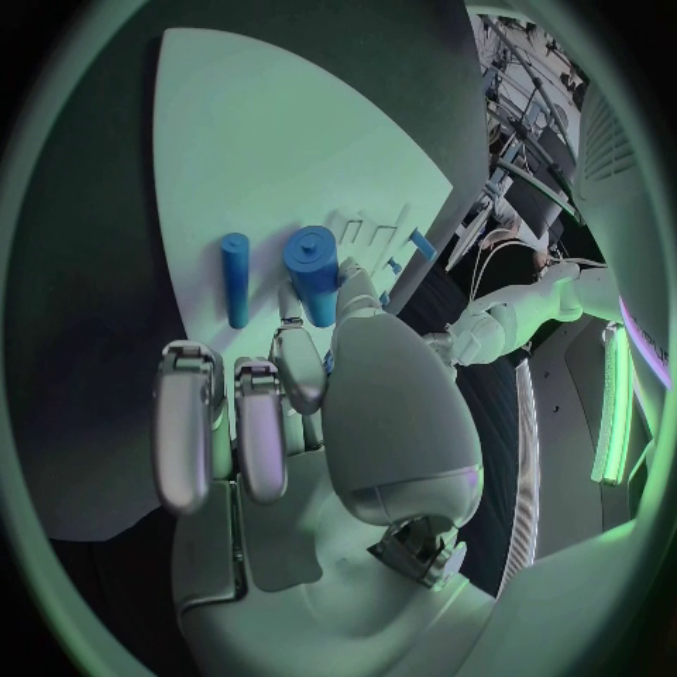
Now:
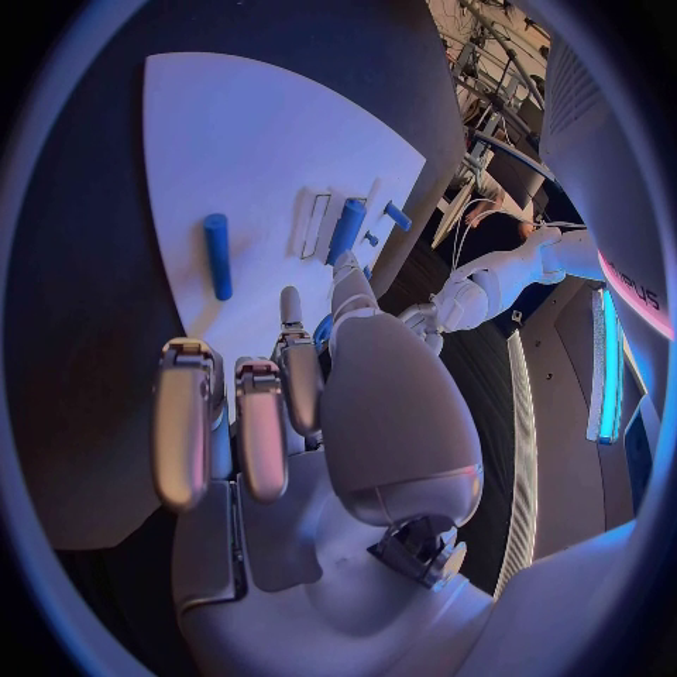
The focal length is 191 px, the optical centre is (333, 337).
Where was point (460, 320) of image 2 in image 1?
[476, 355]
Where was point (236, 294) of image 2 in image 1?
[251, 322]
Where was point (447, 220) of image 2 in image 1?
[463, 245]
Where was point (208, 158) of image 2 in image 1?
[228, 167]
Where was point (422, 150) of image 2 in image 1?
[450, 176]
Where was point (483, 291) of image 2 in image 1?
[500, 326]
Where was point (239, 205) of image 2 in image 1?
[261, 224]
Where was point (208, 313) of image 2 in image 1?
[219, 341]
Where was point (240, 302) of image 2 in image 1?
[255, 331]
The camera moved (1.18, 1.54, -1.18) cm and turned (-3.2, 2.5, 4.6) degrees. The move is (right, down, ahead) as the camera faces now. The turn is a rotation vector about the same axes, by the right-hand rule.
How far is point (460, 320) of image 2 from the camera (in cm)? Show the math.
Match in image 1: (476, 355)
Lens distortion: too large to triangulate
Depth ≈ 33.9 cm
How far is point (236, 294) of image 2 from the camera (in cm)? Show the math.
Match in image 1: (251, 322)
Lens distortion: too large to triangulate
Depth ≈ 14.8 cm
